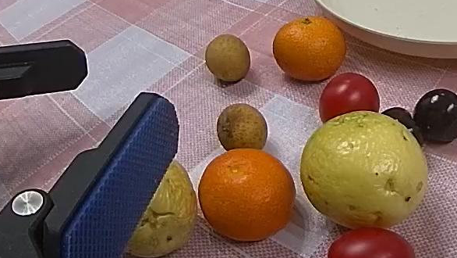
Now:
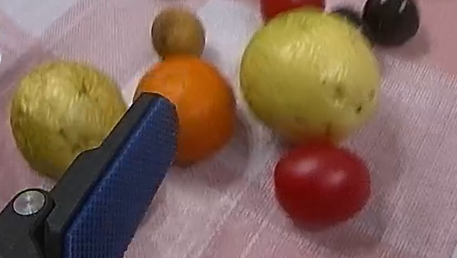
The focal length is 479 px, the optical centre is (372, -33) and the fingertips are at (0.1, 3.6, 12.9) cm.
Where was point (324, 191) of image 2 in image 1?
out of view
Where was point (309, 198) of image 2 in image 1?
out of view
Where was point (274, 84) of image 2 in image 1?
[331, 176]
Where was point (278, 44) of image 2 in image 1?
[336, 141]
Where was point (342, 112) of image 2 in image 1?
[392, 201]
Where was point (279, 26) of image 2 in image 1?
[337, 124]
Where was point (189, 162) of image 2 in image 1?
[248, 241]
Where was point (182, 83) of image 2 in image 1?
[246, 171]
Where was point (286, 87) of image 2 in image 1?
[342, 178]
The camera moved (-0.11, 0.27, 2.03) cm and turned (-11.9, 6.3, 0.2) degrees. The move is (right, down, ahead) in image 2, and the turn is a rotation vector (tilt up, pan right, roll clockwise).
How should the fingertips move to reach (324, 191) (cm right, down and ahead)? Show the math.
Match in image 1: out of view, so can't triangulate
Depth by eye ~ 13.3 cm
Right of the camera ~ -1.5 cm
Down from the camera ~ 6.7 cm
Offset = (right, down, depth) - fingertips = (-1.5, 6.7, 13.3) - (0.1, 3.6, 12.9) = (-1.6, 3.1, 0.4) cm
Between the fingers? no
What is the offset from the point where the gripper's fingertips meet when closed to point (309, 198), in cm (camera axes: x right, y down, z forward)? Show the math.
Match in image 1: out of view, so can't triangulate
Depth by eye ~ 13.2 cm
Right of the camera ~ -1.9 cm
Down from the camera ~ 7.0 cm
Offset = (right, down, depth) - fingertips = (-1.9, 7.0, 13.2) - (0.1, 3.6, 12.9) = (-2.0, 3.4, 0.3) cm
Between the fingers? no
